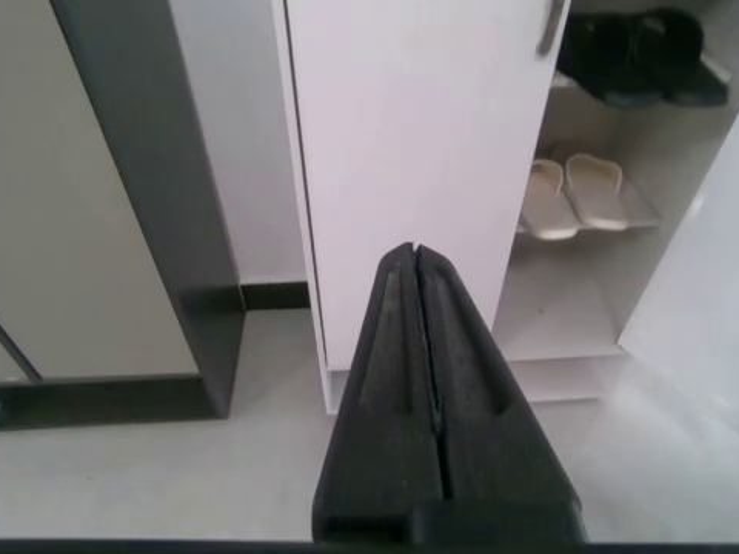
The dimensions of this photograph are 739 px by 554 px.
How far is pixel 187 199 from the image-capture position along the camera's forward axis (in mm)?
677

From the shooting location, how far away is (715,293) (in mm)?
584

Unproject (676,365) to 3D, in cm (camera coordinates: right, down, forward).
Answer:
(41.0, 11.8, 66.1)

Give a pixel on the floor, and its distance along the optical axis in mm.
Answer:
[114,477], 727 mm

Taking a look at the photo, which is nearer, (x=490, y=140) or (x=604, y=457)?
(x=490, y=140)

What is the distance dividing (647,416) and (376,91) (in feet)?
2.238

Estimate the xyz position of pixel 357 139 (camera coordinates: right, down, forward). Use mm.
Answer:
(-11, -131, 481)

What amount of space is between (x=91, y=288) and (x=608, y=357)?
2.359 feet

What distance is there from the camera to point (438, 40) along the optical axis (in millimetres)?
422

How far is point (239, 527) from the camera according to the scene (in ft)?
2.227

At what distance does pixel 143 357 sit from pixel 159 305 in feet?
0.352

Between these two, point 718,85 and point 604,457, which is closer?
point 718,85

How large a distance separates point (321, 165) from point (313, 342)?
470 millimetres

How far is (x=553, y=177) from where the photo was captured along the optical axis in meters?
0.665

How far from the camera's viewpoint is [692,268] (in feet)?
1.950

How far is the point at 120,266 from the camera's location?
0.578 meters

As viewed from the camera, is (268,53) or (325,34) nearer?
(325,34)

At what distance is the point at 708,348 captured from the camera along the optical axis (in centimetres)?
61.4
